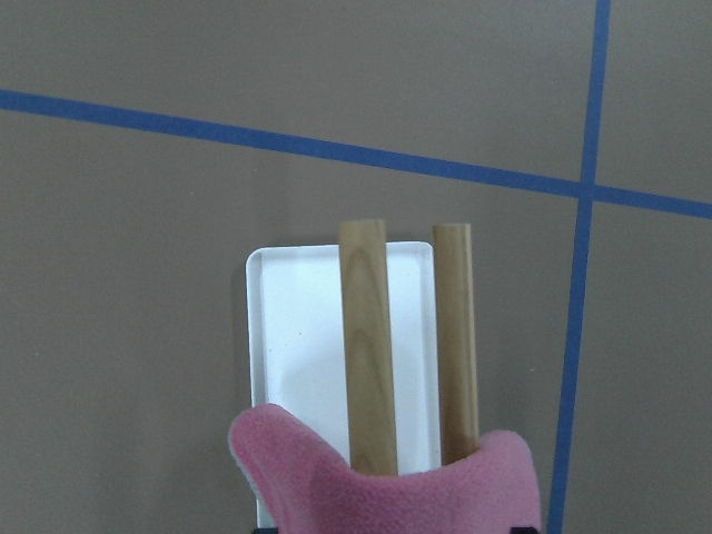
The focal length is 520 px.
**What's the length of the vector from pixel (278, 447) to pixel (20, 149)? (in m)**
About 0.205 metres, straight-line.

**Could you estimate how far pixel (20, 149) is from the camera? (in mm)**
Depth: 258 millimetres.

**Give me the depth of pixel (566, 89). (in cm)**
Around 31.8 centimetres.

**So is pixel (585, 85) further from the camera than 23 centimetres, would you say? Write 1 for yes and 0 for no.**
1

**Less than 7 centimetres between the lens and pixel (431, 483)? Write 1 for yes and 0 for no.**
0

